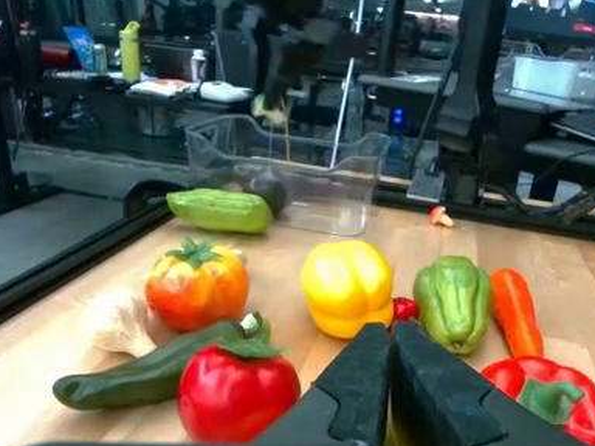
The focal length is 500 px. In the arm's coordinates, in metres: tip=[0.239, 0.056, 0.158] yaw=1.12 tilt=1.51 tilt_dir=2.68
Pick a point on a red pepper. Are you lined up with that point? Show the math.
Red pepper: pixel (546, 386)
Spot straight below the gripper: below the picture
Offset right in the picture ≈ 0.107 m
Offset up in the picture ≈ 0.124 m
Picture right, in the arm's axes = (cos(yaw), sin(yaw)) = (cos(1.12), sin(1.12)) = (0.436, 0.900)
Picture up, in the arm's axes = (-sin(yaw), cos(yaw)) = (-0.900, 0.436)
Move = offset right · picture right + offset up · picture up = 0.107 · (0.436, 0.900) + 0.124 · (-0.900, 0.436) = (-0.065, 0.150) m
Target = tip + move = (0.239, 0.056) + (-0.065, 0.150) = (0.174, 0.206) m
Length of the move = √((-0.065)² + 0.150²) = 0.163 m
Lined up (within 0.02 m)? 0.163 ≥ 0.02, so no
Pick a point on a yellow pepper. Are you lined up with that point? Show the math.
Yellow pepper: pixel (346, 274)
Spot straight below the gripper: below the picture
Offset right in the picture ≈ 0.001 m
Offset up in the picture ≈ 0.275 m
Picture right, in the arm's axes = (cos(yaw), sin(yaw)) = (cos(1.12), sin(1.12)) = (0.436, 0.900)
Picture up, in the arm's axes = (-sin(yaw), cos(yaw)) = (-0.900, 0.436)
Move = offset right · picture right + offset up · picture up = 0.001 · (0.436, 0.900) + 0.275 · (-0.900, 0.436) = (-0.247, 0.121) m
Target = tip + move = (0.239, 0.056) + (-0.247, 0.121) = (-0.008, 0.177) m
Length of the move = √((-0.247)² + 0.121²) = 0.275 m
Lined up (within 0.02 m)? 0.275 ≥ 0.02, so no
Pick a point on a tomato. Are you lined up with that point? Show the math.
Tomato: pixel (197, 279)
Spot straight below the gripper: below the picture
Offset right in the picture ≈ -0.115 m
Offset up in the picture ≈ 0.258 m
Picture right, in the arm's axes = (cos(yaw), sin(yaw)) = (cos(1.12), sin(1.12)) = (0.436, 0.900)
Picture up, in the arm's axes = (-sin(yaw), cos(yaw)) = (-0.900, 0.436)
Move = offset right · picture right + offset up · picture up = -0.115 · (0.436, 0.900) + 0.258 · (-0.900, 0.436) = (-0.282, 0.009) m
Target = tip + move = (0.239, 0.056) + (-0.282, 0.009) = (-0.043, 0.065) m
Length of the move = √((-0.282)² + 0.009²) = 0.282 m
Lined up (within 0.02 m)? 0.282 ≥ 0.02, so no
